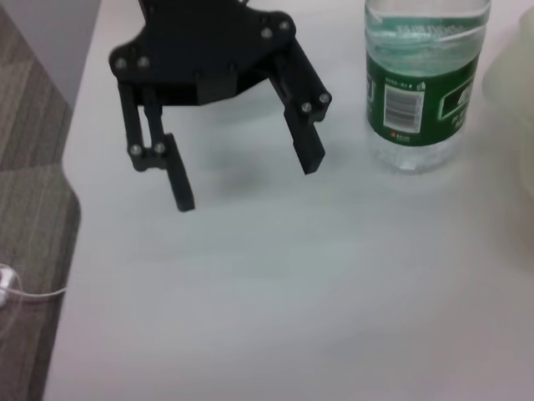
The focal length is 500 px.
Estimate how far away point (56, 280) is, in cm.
125.2
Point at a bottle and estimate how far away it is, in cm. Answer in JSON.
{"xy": [423, 42], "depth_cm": 24.2}
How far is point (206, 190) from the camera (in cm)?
33.8
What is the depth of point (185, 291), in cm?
29.6
